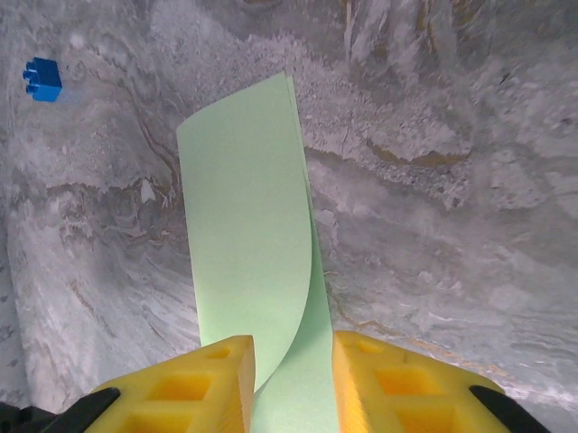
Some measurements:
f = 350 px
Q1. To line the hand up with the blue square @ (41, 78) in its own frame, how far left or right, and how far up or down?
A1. The gripper should go 25.1 cm to the left and 4.8 cm up.

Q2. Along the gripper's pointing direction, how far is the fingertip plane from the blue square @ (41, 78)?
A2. Roughly 31.0 cm ahead of the tips.

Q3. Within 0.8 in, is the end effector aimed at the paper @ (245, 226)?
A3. no

